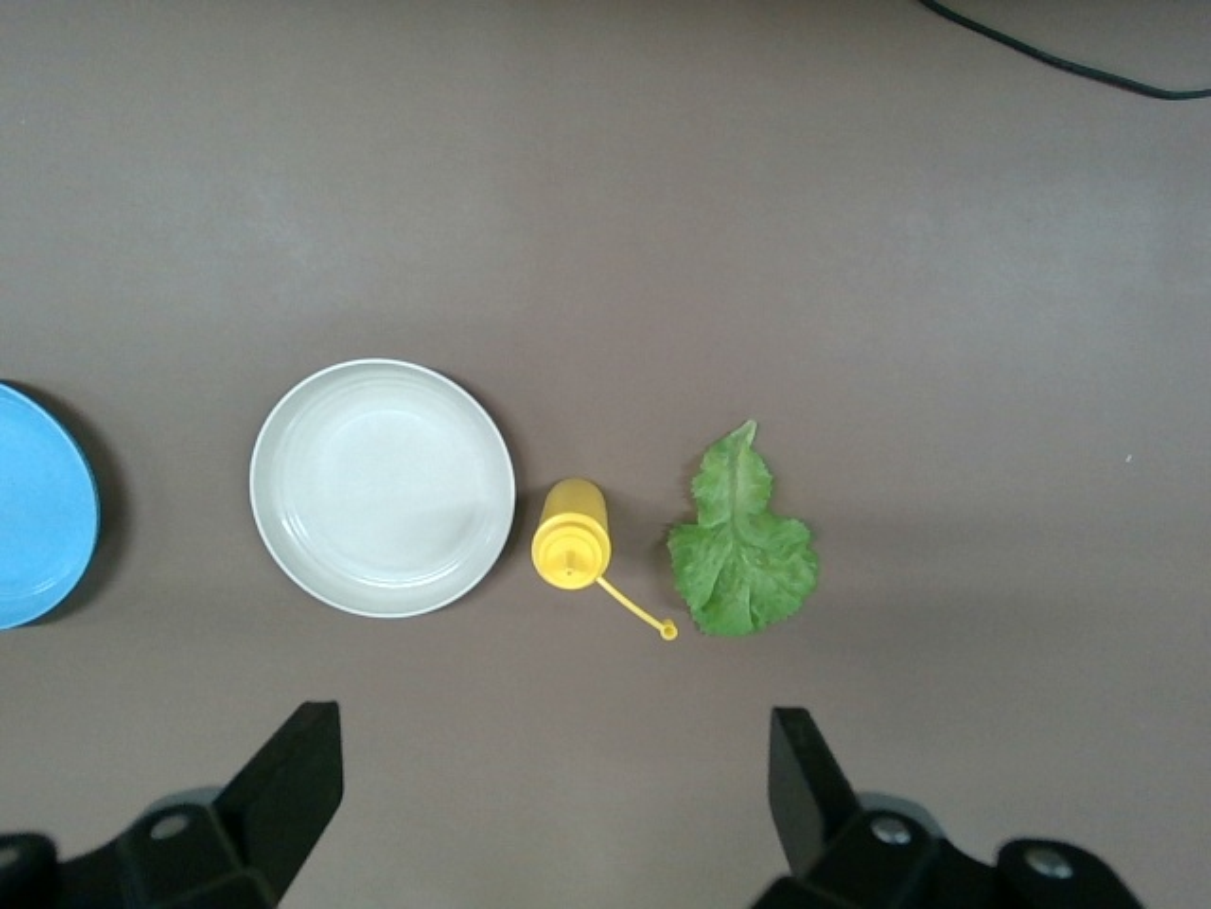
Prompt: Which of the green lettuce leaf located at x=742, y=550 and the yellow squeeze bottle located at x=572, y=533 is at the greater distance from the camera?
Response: the green lettuce leaf

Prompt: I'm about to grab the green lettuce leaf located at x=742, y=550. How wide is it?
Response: 9.2 centimeters

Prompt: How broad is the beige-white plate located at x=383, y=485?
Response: 19.8 centimeters

